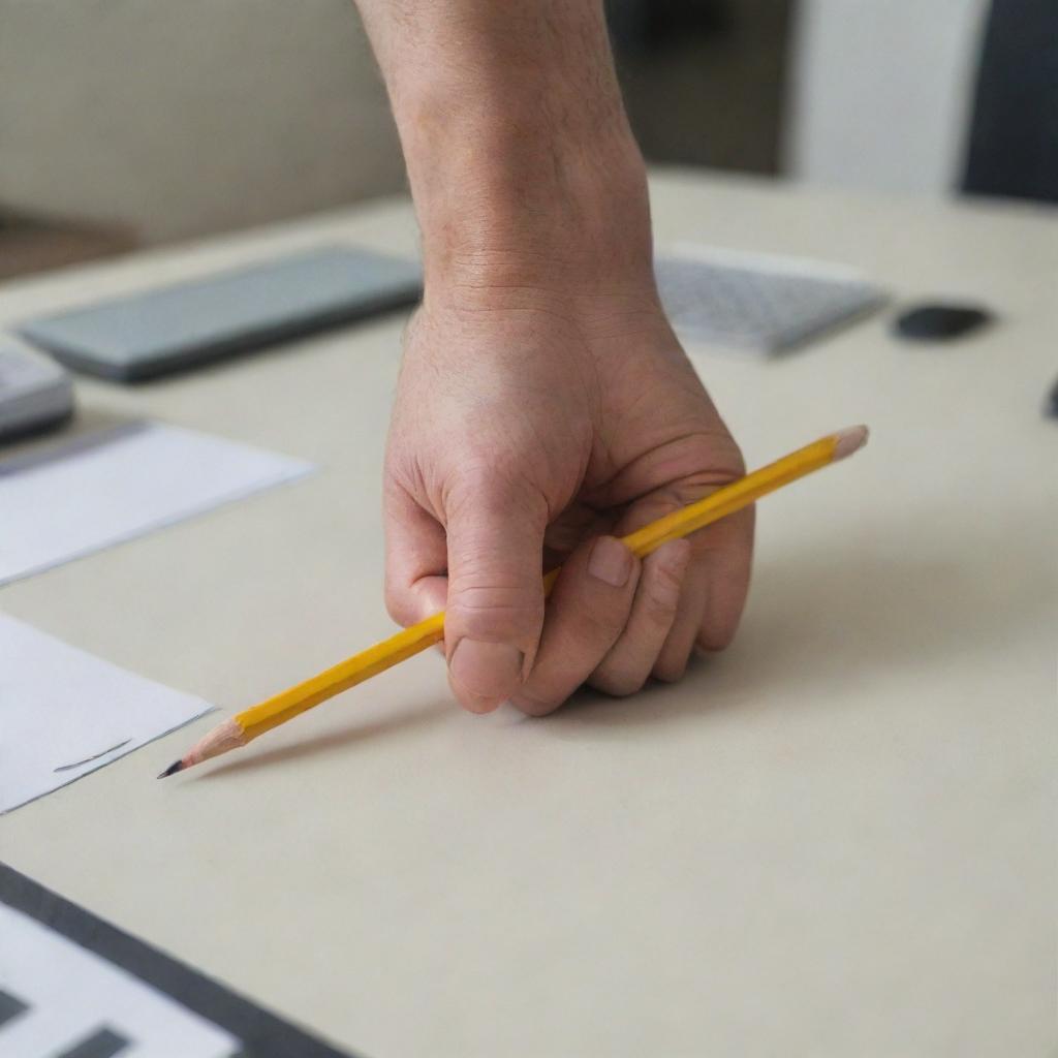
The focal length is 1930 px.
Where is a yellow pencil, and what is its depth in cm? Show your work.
Location: (433, 627)
Opposite edges: (163, 776), (867, 432)
Apparent span = sqrt((867 - 163)^2 + (776 - 432)^2) = 784 px
Physical span ≈ 17.5 cm
Distance = focal length * physical span / apparent span = 1930 * 17.5 / 784 = 43.1 cm
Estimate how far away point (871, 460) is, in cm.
58.5
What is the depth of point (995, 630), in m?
0.472
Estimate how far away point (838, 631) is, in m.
0.475
